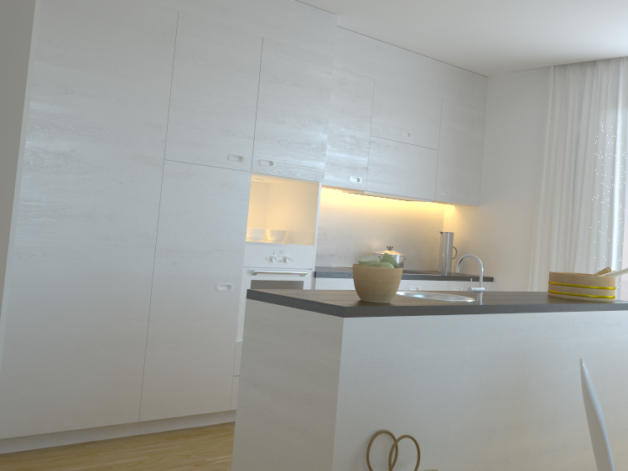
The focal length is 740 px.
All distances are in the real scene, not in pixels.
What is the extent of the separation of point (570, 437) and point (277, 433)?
5.48 feet

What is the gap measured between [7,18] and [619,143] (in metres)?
4.29

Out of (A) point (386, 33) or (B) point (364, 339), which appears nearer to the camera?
(B) point (364, 339)

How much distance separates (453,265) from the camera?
6.63m

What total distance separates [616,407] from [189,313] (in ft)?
8.03

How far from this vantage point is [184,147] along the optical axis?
4.28m

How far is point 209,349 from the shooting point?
447 centimetres

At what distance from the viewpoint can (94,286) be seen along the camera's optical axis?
13.1 feet

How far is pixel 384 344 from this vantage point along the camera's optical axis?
284 cm

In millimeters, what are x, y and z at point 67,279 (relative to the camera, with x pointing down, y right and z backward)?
(221, -1258, -3890)

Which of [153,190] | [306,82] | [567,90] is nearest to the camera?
[153,190]

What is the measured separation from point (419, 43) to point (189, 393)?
302cm

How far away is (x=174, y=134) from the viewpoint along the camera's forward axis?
423 cm

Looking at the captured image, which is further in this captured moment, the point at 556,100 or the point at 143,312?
the point at 556,100

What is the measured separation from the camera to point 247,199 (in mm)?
4589

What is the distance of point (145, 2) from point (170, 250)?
139cm

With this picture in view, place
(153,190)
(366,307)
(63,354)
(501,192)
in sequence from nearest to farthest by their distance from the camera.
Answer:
(366,307) < (63,354) < (153,190) < (501,192)

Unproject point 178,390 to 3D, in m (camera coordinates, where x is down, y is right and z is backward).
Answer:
(0.88, -0.77, -4.35)

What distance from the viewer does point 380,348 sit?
282cm

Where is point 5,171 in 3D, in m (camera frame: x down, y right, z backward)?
(-0.24, -1.15, -2.83)

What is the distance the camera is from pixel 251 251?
4.66 m

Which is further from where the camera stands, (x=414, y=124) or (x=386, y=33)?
(x=414, y=124)

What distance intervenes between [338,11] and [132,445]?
9.72 ft
